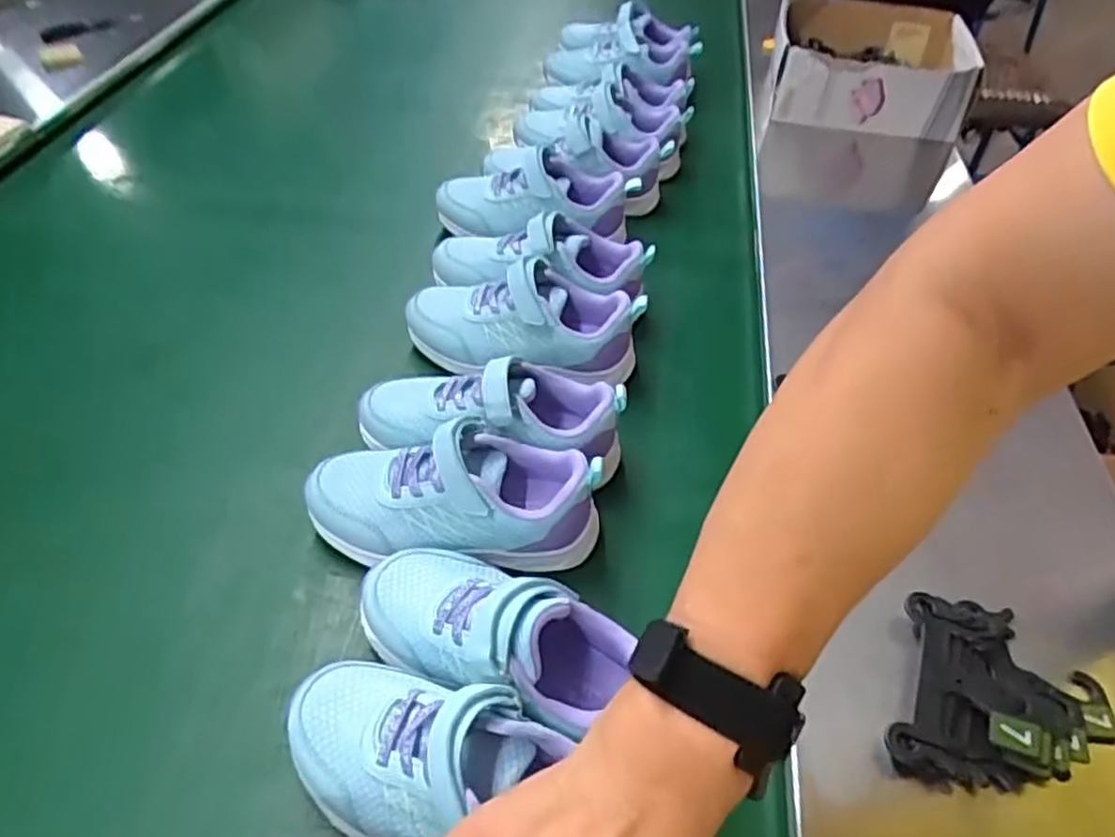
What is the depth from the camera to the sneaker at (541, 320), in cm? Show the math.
Edges: (408, 301), (641, 315)
Actual size across the line of sight: about 19.2 cm
Apparent size = sqrt((641 - 408)^2 + (315 - 301)^2) = 233 px
Focal length: about 750 px
Depth = focal length * actual size / apparent size = 750 * 19.2 / 233 = 61.8 cm
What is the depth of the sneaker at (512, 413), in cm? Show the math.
Edges: (359, 399), (619, 441)
Actual size across the line of sight: about 18.8 cm
Apparent size = sqrt((619 - 359)^2 + (441 - 399)^2) = 263 px
Depth = focal length * actual size / apparent size = 750 * 18.8 / 263 = 53.6 cm
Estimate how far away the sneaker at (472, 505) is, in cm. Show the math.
Edges: (305, 486), (594, 499)
Actual size across the line of sight: about 18.9 cm
Apparent size = sqrt((594 - 305)^2 + (499 - 486)^2) = 289 px
Depth = focal length * actual size / apparent size = 750 * 18.9 / 289 = 49.0 cm
